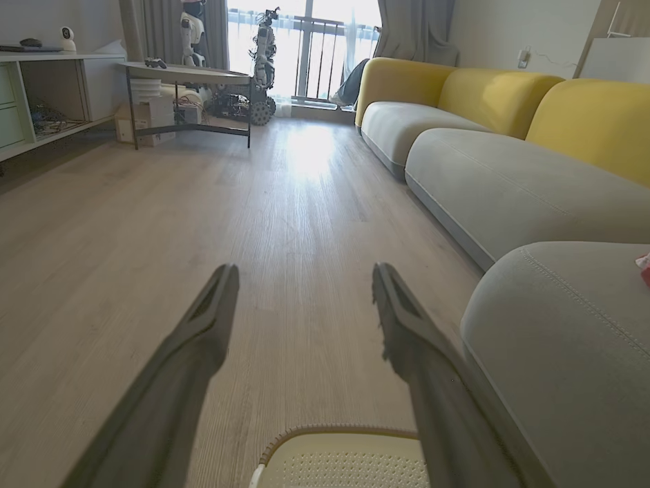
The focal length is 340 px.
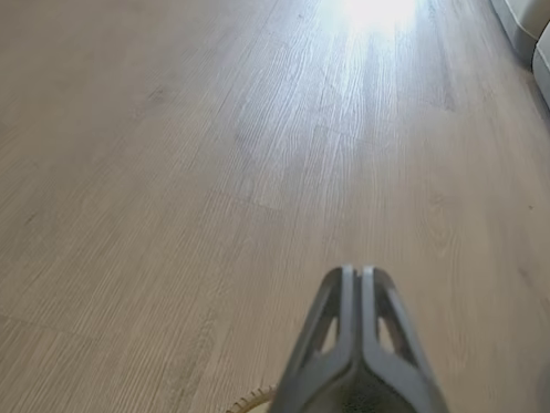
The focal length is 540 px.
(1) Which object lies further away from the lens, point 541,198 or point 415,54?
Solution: Point 415,54.
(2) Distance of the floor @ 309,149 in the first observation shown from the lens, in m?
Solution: 2.36 m.
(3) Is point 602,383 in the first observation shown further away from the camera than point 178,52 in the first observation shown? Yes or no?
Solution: No.
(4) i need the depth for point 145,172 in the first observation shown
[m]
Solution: 1.61 m.
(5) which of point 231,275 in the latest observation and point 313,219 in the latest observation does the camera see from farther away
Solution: Point 313,219 in the latest observation.
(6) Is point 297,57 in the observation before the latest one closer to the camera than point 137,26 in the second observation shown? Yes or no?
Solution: No.
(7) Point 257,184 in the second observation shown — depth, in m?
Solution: 0.89 m.
